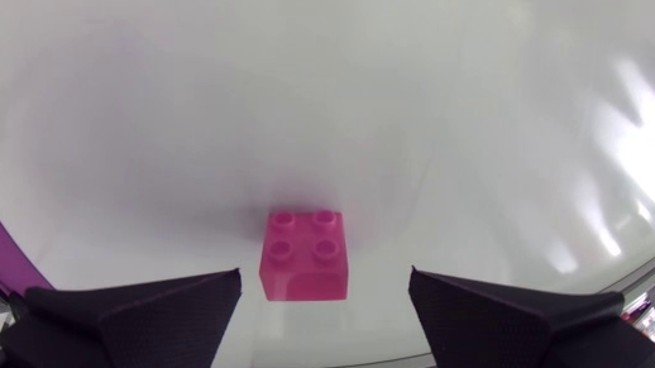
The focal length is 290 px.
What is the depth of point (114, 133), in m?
0.093
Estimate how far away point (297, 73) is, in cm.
8.5
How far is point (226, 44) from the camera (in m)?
0.078
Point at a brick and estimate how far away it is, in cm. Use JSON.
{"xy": [305, 253], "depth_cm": 10.3}
